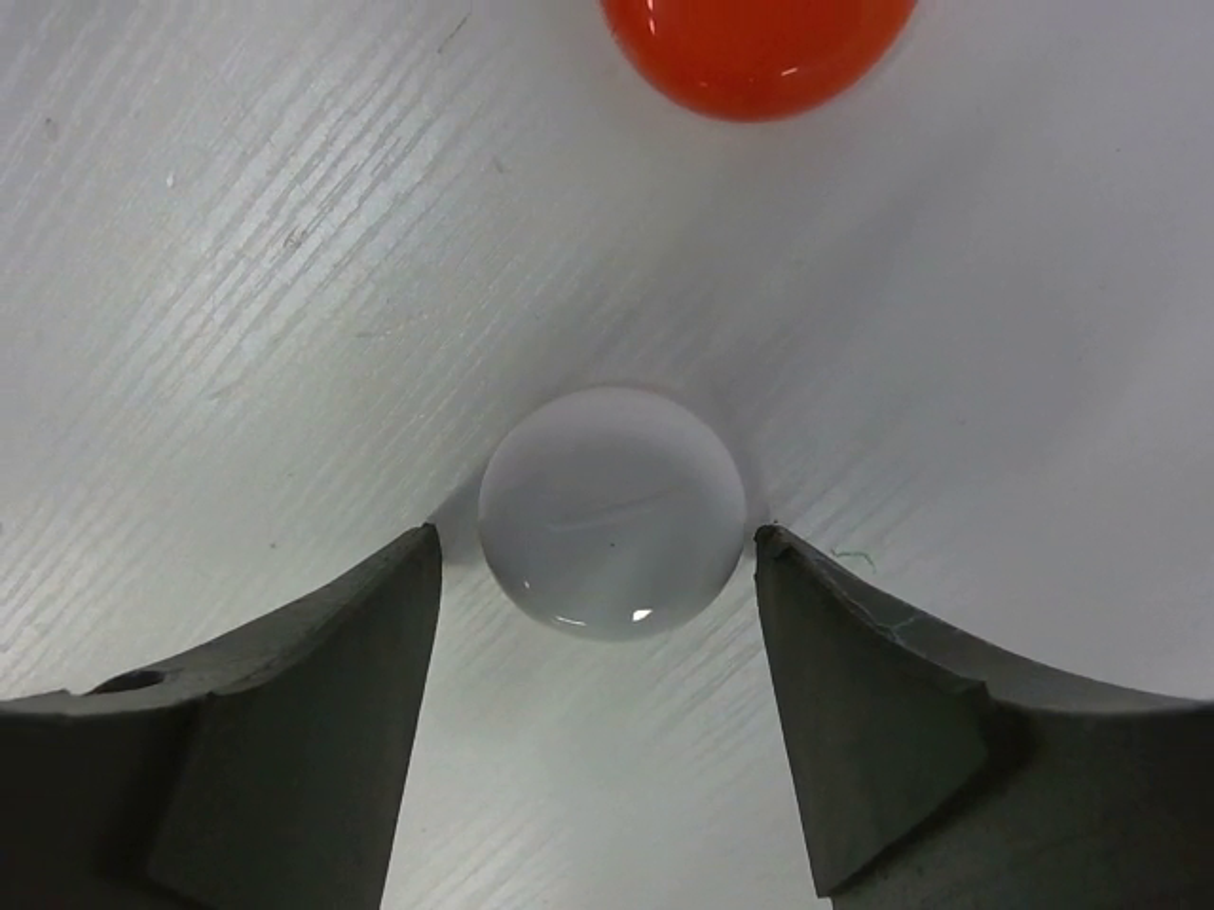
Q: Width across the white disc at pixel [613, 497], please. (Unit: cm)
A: 5.0 centimetres.
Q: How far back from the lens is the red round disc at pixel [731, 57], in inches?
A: 4.2 inches.
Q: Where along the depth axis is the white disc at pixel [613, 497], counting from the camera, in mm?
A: 133 millimetres.
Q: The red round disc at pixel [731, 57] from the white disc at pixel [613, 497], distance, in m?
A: 0.072 metres.
